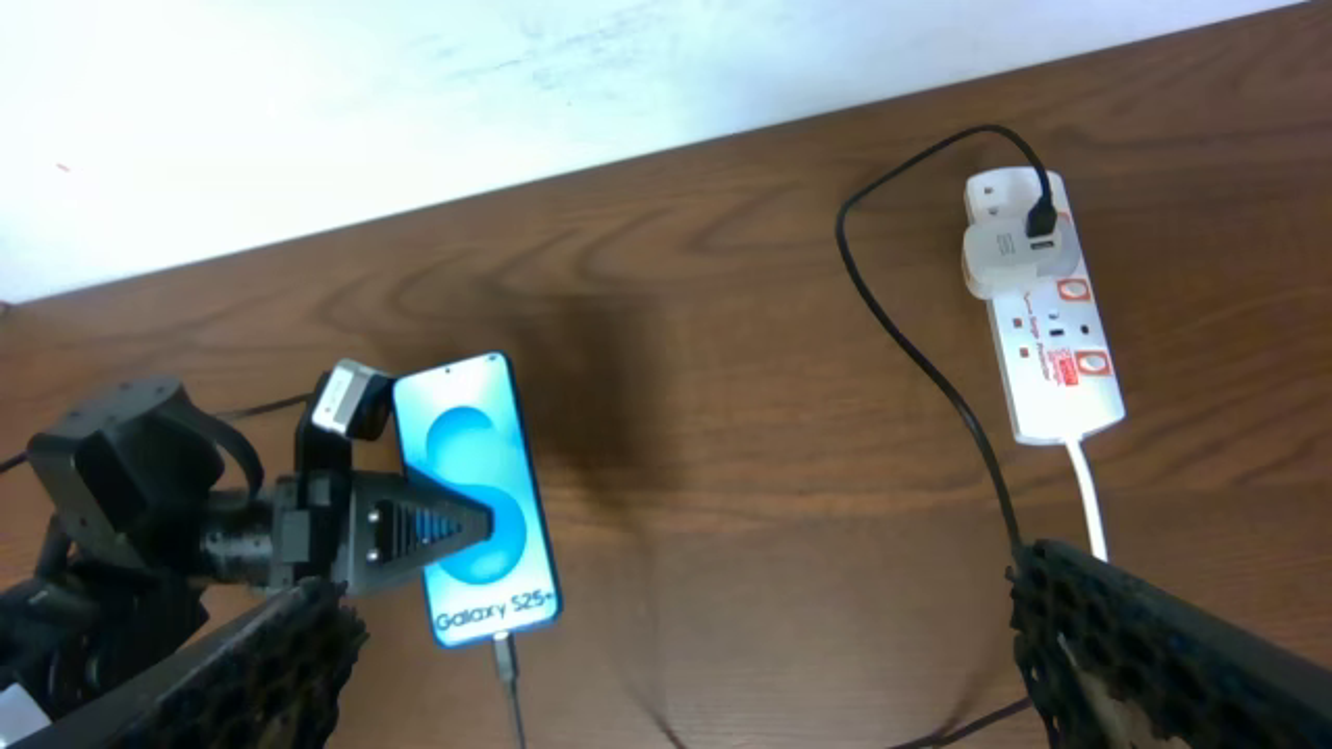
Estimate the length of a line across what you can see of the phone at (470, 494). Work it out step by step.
Real size ≈ 15.4 cm
Opposite edges: (442, 368), (501, 632)
Size in pixels = sqrt((501 - 442)^2 + (632 - 368)^2) = 271 px
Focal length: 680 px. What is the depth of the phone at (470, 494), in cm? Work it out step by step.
Depth = focal length * real size / size in pixels = 680 * 15.4 / 271 = 38.6 cm
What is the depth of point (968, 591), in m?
0.44
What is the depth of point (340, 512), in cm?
35.5
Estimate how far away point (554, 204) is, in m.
0.65
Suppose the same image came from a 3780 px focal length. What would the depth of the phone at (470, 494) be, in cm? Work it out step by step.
Depth = focal length * real size / size in pixels = 3780 * 15.4 / 271 = 214.8 cm
